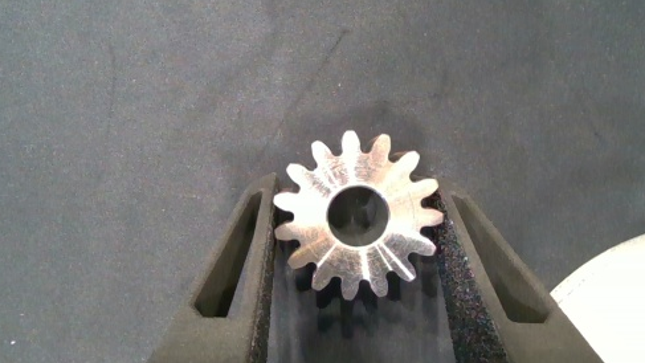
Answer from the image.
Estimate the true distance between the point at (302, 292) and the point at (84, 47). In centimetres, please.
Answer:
10.0
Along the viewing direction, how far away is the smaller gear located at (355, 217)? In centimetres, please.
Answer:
12.4
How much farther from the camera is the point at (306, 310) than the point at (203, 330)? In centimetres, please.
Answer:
6.1
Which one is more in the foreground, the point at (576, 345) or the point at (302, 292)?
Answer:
point at (576, 345)
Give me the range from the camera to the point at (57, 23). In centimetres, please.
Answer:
12.9
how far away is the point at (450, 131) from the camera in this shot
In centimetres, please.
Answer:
13.0
